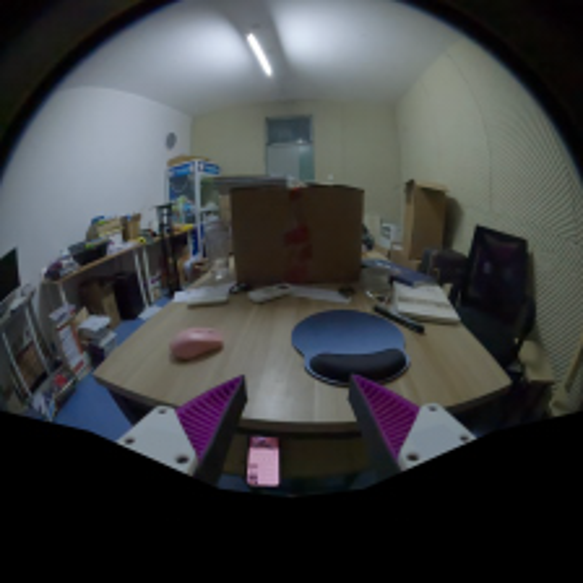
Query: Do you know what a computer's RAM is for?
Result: It temporarily holds the data and programs the computer is currently using.
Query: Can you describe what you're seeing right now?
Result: I see a cluttered room with a wooden desk holding a pink mouse, a blue mouse pad and a big cardboard box, with my two gripper fingers in front.
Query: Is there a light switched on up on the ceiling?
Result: Yes, there is.
Query: Would you say the point at (448, 298) or the small pink rectangle near (264, 461) is farther from the camera?
Result: The point at (448, 298).
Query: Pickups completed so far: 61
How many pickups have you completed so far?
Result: 61 pickups.
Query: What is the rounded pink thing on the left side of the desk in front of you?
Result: A computer mouse.
Query: What distance separates the wooden table near (261, 365) from the camera?
Result: Approximately 0.367 m.
